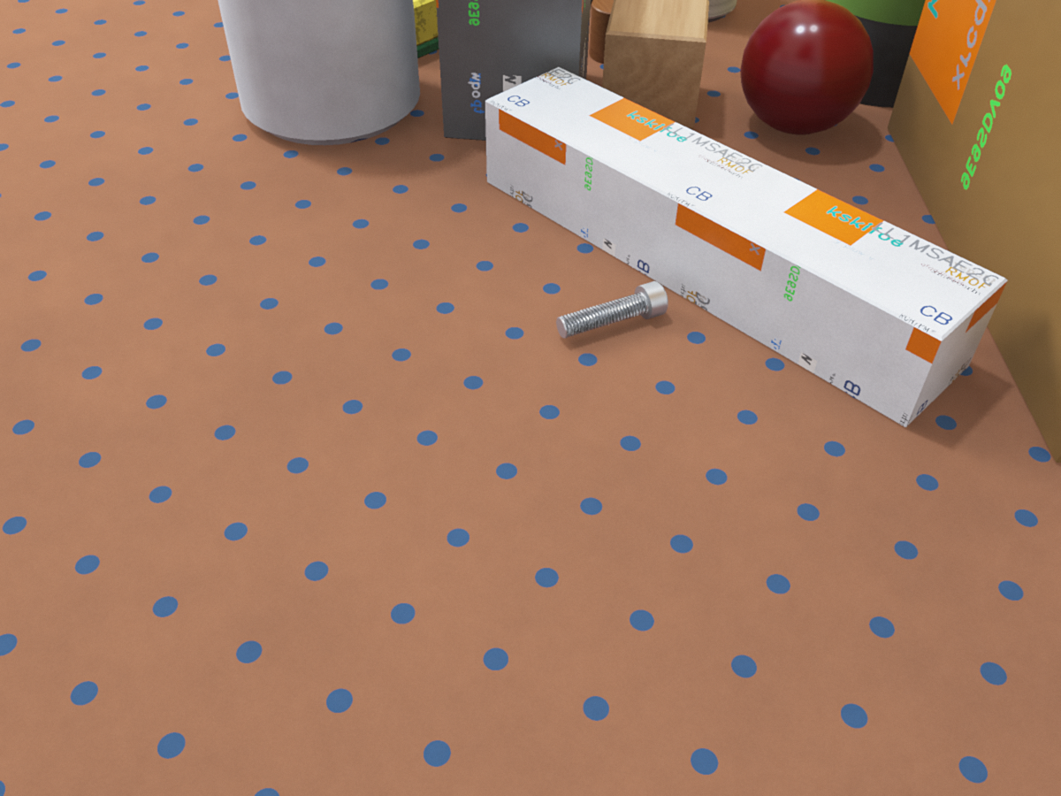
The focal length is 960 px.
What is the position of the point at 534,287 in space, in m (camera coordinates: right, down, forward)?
(0.001, -0.041, 0.361)

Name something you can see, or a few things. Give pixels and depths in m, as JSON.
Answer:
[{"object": "ball", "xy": [806, 66], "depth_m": 0.401}, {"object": "block", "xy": [657, 55], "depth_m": 0.421}]

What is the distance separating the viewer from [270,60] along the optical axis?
0.400 m

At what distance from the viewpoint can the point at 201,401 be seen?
316mm

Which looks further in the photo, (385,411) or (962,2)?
(962,2)

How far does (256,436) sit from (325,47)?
7.04 inches

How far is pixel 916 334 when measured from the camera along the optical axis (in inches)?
11.40

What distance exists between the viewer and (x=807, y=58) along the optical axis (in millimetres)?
400

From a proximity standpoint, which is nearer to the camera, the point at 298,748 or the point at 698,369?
the point at 298,748

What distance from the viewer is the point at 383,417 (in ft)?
1.024

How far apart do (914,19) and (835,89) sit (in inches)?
2.52

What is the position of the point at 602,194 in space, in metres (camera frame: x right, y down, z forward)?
(0.027, -0.076, 0.361)

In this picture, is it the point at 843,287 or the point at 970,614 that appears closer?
the point at 970,614

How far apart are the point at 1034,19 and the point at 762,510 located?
0.187m

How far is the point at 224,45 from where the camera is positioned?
500 millimetres

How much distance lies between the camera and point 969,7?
1.193 ft

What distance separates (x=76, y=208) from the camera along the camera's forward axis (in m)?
0.394

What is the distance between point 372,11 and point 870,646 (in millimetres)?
305
